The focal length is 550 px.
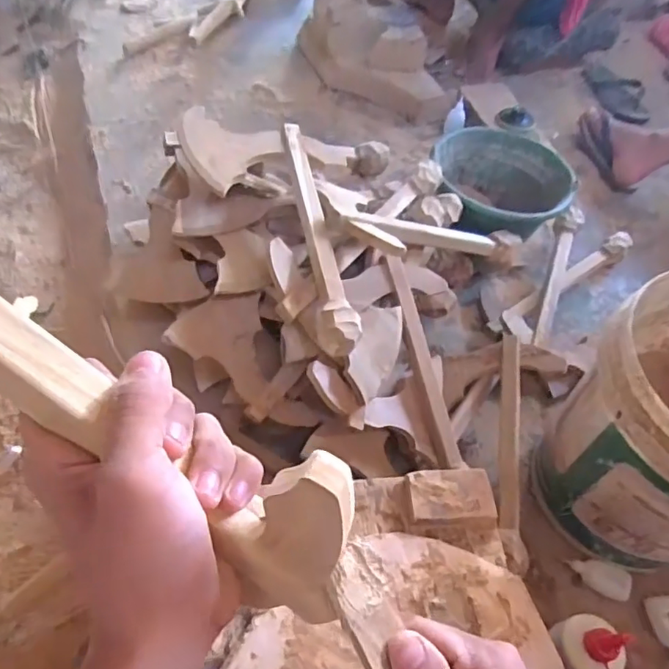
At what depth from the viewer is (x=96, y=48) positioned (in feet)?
4.911

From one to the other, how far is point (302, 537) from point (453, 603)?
0.395m

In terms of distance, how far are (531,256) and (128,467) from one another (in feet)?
3.493

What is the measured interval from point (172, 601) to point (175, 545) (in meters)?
0.022

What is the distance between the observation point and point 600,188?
4.142 ft

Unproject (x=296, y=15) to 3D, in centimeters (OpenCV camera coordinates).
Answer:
(-11.4, -93.4, 170.3)

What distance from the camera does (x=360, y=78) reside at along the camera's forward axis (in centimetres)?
144.2

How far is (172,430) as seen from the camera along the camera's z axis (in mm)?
229

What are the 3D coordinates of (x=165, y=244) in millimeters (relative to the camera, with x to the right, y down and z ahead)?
(-269, -141, 879)

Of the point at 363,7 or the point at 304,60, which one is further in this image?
the point at 304,60

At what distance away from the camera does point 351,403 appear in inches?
29.16

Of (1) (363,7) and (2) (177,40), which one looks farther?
(2) (177,40)

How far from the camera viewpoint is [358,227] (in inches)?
28.88

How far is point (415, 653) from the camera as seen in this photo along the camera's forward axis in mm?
247

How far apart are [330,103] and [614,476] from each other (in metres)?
1.150

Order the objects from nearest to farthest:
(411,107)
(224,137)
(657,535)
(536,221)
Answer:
(657,535)
(224,137)
(536,221)
(411,107)

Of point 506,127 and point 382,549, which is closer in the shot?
point 382,549

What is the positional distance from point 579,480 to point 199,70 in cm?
132.5

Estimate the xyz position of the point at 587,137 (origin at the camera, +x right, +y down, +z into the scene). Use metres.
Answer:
(0.599, -0.462, 1.368)

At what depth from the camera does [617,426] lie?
2.040ft

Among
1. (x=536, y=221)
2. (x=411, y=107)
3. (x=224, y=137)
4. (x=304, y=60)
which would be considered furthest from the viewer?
(x=304, y=60)

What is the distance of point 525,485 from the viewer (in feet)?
2.678

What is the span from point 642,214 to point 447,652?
1.265 m
